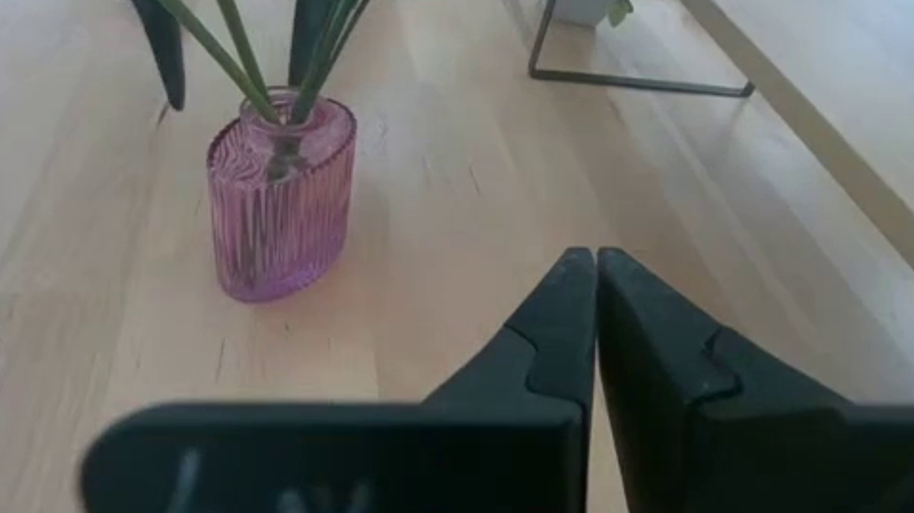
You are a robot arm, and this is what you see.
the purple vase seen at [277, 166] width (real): 5.3 cm
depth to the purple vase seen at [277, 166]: 24.0 cm
